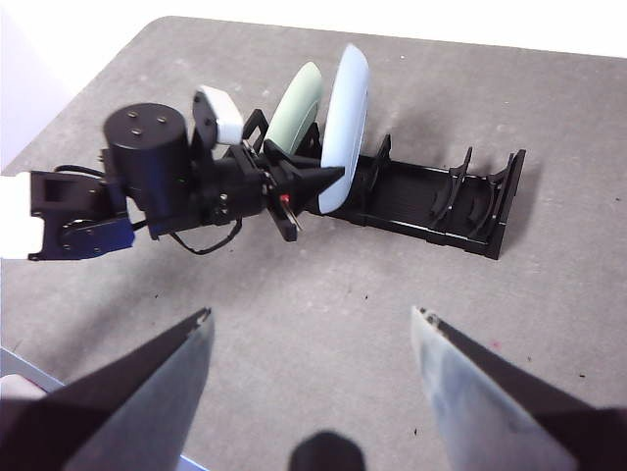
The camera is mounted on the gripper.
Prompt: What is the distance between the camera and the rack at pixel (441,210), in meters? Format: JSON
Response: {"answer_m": 0.590}

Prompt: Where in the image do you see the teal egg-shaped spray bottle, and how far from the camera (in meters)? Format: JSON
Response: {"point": null, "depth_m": null}

